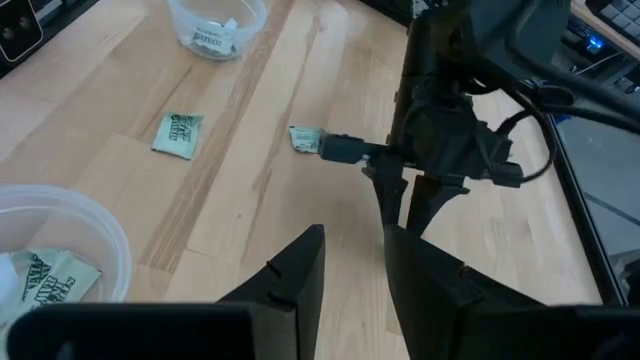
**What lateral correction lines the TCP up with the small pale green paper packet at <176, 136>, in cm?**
14.5cm to the left

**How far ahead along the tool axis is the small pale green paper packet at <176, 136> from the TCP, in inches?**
~7.8in

